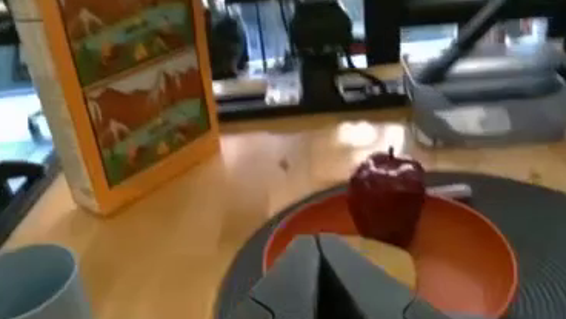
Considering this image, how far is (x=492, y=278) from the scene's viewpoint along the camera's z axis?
39.3 centimetres

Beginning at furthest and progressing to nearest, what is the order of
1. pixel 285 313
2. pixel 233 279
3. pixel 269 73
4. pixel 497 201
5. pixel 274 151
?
pixel 269 73 → pixel 274 151 → pixel 497 201 → pixel 233 279 → pixel 285 313

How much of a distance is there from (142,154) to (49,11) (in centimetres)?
18.8

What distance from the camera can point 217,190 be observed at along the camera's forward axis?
0.59 meters

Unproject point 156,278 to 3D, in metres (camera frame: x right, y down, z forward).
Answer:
(-0.119, 0.111, 0.460)

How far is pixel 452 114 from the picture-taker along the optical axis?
59.6 centimetres

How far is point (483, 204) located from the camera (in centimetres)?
51.0

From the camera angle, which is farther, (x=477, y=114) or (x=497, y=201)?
(x=477, y=114)

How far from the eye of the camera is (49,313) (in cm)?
29.7

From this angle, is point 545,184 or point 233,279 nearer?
point 233,279

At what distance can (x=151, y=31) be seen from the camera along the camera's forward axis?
0.55 meters

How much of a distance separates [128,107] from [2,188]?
0.23 m

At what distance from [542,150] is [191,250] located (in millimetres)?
423

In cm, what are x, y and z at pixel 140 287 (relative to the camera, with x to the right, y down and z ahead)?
(-13.1, 11.7, 45.2)

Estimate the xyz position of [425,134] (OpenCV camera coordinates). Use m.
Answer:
(0.177, -0.031, 0.630)

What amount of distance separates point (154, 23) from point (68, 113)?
0.14 meters

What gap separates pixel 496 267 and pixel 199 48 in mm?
410

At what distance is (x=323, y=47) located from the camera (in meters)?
0.70

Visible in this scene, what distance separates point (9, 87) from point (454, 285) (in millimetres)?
3848

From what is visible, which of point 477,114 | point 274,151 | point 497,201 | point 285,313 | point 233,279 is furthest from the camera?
point 274,151

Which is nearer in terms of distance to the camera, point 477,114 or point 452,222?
point 452,222

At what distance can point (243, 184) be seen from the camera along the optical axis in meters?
0.60

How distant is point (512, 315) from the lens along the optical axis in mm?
381
